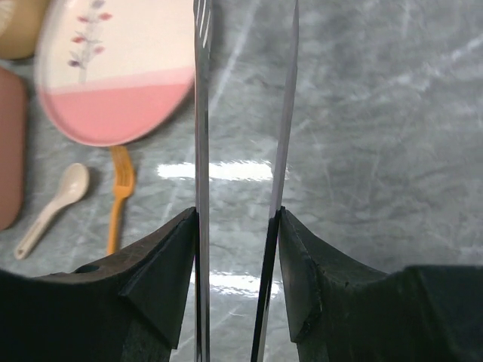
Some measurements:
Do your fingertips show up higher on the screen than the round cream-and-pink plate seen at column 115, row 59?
No.

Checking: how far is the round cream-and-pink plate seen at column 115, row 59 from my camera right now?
Depth: 11.5 inches.

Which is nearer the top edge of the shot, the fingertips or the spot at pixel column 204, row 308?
The fingertips are closer to the top edge than the spot at pixel column 204, row 308.

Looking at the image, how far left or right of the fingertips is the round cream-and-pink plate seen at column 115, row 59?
5.0 inches left.

